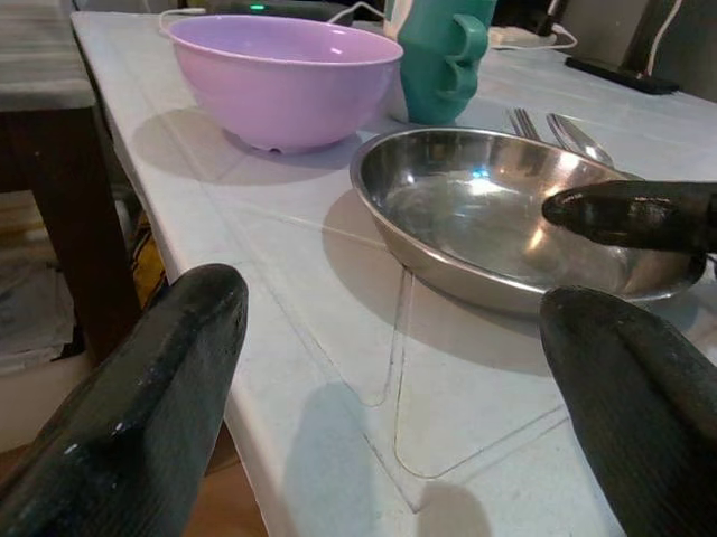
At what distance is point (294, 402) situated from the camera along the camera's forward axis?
0.464ft

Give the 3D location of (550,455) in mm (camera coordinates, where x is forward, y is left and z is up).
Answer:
(136, -56, -56)

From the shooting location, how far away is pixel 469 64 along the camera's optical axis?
1.013ft

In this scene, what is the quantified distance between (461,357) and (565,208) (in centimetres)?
10.9

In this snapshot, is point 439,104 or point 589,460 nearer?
point 589,460

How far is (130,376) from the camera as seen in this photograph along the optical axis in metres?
0.06

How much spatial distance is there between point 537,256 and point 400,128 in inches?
6.82

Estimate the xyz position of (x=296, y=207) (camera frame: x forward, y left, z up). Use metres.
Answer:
(0.239, 0.035, 0.031)

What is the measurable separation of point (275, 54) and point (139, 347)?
320 mm

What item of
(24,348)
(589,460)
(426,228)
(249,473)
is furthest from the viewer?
(24,348)

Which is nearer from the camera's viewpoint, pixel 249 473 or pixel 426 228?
pixel 249 473

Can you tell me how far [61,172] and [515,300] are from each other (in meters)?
0.40

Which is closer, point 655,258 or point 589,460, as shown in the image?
point 589,460

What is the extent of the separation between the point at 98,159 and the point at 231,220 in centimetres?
25.4

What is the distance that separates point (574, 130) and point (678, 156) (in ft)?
0.40

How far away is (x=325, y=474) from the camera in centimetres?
12.4

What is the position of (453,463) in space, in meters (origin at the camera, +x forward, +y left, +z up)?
(0.130, -0.025, -0.056)

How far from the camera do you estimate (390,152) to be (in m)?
0.25

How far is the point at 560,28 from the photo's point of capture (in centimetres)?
80.9

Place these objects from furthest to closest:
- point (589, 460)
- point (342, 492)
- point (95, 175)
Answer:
point (95, 175), point (342, 492), point (589, 460)

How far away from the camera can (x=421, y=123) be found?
35.3 centimetres

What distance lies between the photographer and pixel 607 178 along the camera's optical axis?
0.25m

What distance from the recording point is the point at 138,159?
0.27 metres
